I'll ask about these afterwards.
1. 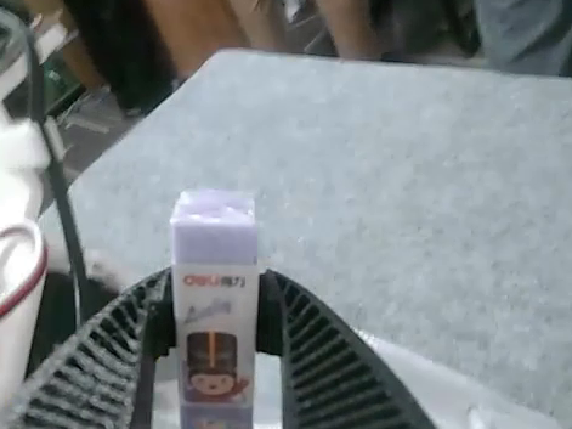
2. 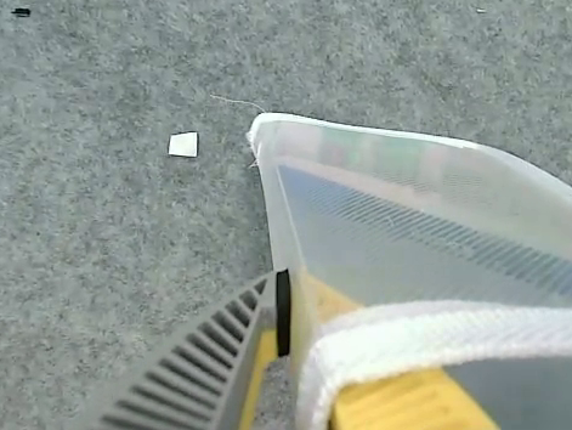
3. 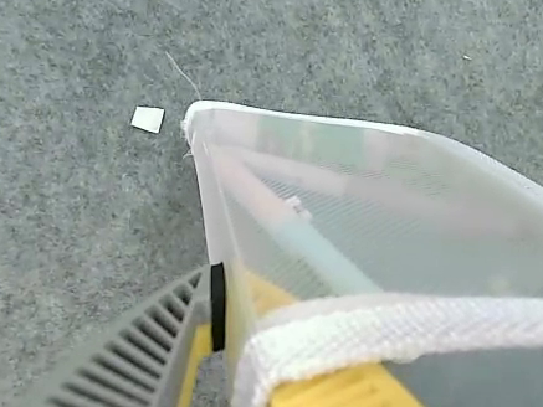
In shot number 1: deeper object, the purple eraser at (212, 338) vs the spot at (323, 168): The spot at (323, 168)
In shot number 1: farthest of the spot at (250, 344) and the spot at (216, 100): The spot at (216, 100)
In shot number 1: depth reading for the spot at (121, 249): 54 cm
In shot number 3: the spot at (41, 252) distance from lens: 27 cm
